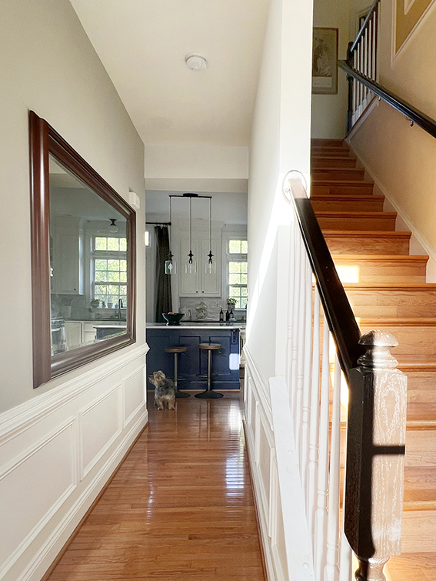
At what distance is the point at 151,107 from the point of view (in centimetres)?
407

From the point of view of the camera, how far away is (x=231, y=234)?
9370 mm

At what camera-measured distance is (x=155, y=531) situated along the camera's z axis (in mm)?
2550

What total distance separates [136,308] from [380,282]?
8.08 ft

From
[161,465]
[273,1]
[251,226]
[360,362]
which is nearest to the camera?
[360,362]

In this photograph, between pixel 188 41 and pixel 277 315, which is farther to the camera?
pixel 188 41

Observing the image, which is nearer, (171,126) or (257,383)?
(257,383)

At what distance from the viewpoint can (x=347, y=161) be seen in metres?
4.56

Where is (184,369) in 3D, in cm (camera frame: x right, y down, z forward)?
(-47, 117, 679)

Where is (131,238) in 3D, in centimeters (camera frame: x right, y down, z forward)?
(-75, -45, 428)

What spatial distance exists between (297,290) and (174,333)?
17.2ft

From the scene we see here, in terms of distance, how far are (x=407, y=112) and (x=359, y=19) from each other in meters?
4.38

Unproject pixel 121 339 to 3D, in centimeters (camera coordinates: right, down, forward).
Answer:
(-76, 41, 379)

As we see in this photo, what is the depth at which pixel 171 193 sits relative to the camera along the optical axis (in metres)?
7.71

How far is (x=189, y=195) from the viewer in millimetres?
7774

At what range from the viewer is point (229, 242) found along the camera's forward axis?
30.7ft

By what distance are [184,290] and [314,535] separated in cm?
827

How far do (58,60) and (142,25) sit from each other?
2.19 ft

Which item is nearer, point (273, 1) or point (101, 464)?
point (273, 1)

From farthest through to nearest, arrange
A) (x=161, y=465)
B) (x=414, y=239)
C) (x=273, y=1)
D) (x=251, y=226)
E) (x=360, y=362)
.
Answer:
(x=251, y=226), (x=161, y=465), (x=414, y=239), (x=273, y=1), (x=360, y=362)

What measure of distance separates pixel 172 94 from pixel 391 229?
1984 millimetres

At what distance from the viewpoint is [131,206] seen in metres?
4.24

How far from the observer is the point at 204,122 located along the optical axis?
4408 mm
